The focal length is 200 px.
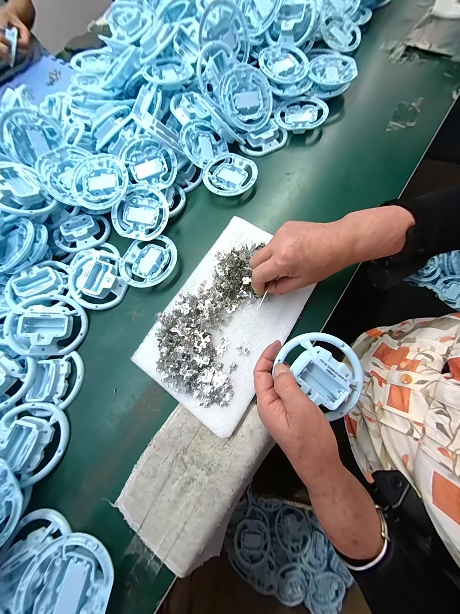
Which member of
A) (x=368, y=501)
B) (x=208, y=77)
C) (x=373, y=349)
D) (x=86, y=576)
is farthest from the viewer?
(x=208, y=77)

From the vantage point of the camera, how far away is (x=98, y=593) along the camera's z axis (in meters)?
0.24

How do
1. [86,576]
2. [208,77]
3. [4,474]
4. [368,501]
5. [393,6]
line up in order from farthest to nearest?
[393,6] → [208,77] → [4,474] → [86,576] → [368,501]

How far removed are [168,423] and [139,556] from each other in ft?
0.49

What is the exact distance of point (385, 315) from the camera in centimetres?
53.0

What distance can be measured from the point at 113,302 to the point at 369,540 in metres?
0.44

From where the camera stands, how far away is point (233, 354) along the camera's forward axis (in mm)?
294

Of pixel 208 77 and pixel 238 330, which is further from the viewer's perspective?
pixel 208 77

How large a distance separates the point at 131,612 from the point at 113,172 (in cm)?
63.6

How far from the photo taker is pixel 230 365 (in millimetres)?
288

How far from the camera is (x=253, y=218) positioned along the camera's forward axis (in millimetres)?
383

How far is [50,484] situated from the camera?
283 mm

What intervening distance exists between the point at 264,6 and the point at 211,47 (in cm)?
16.4

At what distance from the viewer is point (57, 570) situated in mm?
244

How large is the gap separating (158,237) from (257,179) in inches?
9.00

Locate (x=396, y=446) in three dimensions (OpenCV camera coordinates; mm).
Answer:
(217, 181, 263)

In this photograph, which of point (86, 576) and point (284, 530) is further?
point (284, 530)

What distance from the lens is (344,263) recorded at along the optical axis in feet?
0.81

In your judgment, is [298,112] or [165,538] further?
[298,112]

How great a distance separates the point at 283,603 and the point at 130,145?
4.298ft

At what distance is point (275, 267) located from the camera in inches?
9.68

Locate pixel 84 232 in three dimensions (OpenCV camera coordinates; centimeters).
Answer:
(-28.5, -14.5, 39.5)

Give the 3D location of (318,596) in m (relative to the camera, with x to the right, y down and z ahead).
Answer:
(0.267, 0.879, 0.613)
